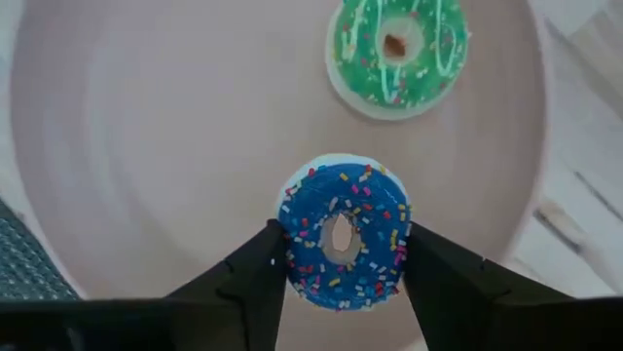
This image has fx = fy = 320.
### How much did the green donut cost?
The photo doesn't show a price, so I can't tell what it cost.

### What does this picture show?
A dark two-fingered gripper is positioned around a blue sprinkled donut over a large pale pinkish plate, with a green donut nearby.

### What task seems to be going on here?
The gripper seems to be picking up or placing a blue sprinkled donut on the plate.

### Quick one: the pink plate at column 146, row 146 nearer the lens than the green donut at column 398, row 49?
No.

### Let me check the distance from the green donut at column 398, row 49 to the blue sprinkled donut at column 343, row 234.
Roughly 6.8cm.

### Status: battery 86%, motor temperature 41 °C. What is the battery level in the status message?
The battery level is 86%.

